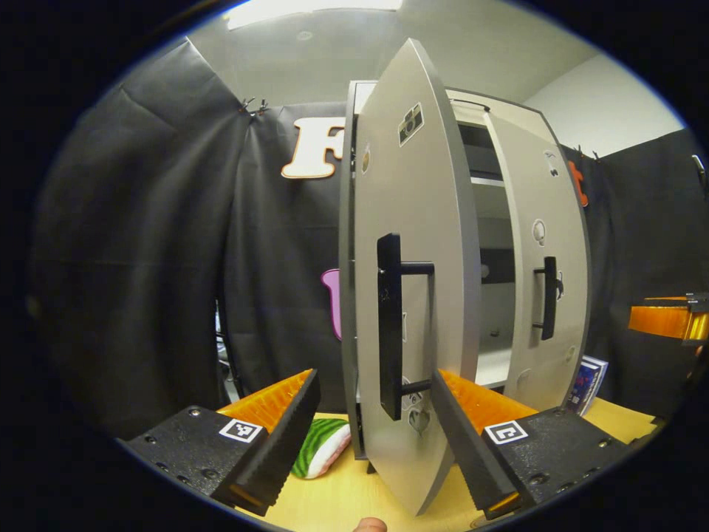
foreground pick, the spot at pixel (265, 336) vs the watermelon-slice toy located at (320, 442): The watermelon-slice toy located at (320, 442)
measured depth of the spot at pixel (282, 109): 718 millimeters
camera range to the spot at pixel (504, 247): 629 millimeters
the spot at pixel (304, 334) z distance from camera: 727 millimeters
the spot at pixel (234, 227) camera range: 653 millimeters
closest between the spot at pixel (198, 220) and the spot at pixel (244, 363): The spot at pixel (198, 220)
spatial distance the watermelon-slice toy located at (320, 442) to the spot at pixel (282, 109): 1315 millimeters
